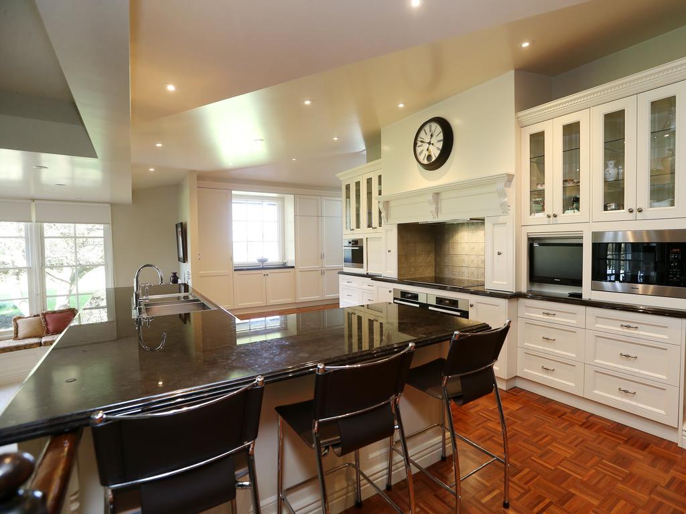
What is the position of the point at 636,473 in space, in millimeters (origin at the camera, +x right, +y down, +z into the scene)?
(1641, 1214, 1922)

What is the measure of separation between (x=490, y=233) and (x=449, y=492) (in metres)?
2.10

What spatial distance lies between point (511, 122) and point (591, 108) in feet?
1.79

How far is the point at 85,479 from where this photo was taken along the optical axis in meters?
1.10

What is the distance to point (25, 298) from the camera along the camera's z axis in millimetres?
5363

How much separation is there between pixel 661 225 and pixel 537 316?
3.42ft

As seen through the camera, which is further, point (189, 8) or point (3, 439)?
point (189, 8)

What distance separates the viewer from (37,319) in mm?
4504

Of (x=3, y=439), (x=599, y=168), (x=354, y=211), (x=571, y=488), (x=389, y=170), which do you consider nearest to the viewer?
(x=3, y=439)

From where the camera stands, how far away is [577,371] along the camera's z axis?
2.63 meters

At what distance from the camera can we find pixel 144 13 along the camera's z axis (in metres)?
1.39

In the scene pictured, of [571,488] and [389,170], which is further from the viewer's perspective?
[389,170]

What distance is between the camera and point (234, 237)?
704cm

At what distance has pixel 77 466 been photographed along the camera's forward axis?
108cm

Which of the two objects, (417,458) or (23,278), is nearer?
(417,458)

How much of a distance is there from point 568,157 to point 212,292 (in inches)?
223

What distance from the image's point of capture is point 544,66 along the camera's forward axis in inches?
112

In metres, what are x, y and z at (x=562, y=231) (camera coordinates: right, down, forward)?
(1.74, -0.20, 2.73)

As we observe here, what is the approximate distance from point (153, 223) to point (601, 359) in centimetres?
700

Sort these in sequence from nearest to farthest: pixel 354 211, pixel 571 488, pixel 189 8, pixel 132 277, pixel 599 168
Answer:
pixel 189 8, pixel 571 488, pixel 599 168, pixel 354 211, pixel 132 277

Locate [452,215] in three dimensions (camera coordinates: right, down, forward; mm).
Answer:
(1087, -416, 3406)

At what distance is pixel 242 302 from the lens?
6629 mm

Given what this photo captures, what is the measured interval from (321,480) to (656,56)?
3.49 m
